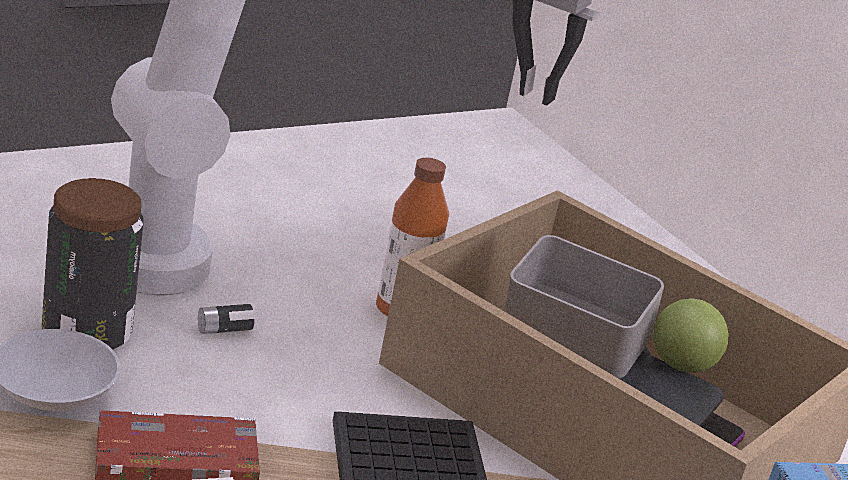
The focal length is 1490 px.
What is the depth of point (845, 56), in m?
1.555
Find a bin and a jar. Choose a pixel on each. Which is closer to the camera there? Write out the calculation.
Bin: pixel (589, 292), depth ≈ 147.4 cm
Jar: pixel (93, 259), depth ≈ 133.0 cm
Depths: 133.0 < 147.4
Closer: jar
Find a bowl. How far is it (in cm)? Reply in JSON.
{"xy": [57, 368], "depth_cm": 134.8}
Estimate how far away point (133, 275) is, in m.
1.370
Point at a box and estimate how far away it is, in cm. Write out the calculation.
Position in the image: (175, 447)
Edge pixels: (97, 445), (257, 445)
Size in pixels = 257 − 97 = 160 px
True size ≈ 13.4 cm
Depth = focal length × true size ÷ size in pixels = 1490 × 13.4 ÷ 160 = 124.8 cm
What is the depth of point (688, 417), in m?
1.367
